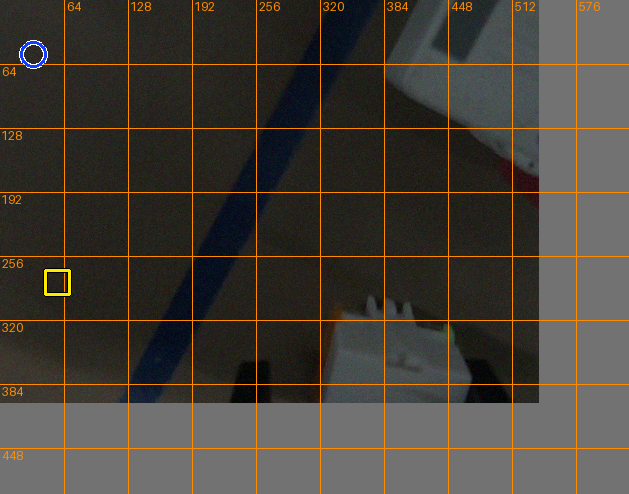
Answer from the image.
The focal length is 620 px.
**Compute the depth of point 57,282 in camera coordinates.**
18.2 centimetres.

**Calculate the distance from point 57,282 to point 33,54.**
6.3 centimetres.

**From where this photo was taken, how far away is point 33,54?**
16.5 centimetres.

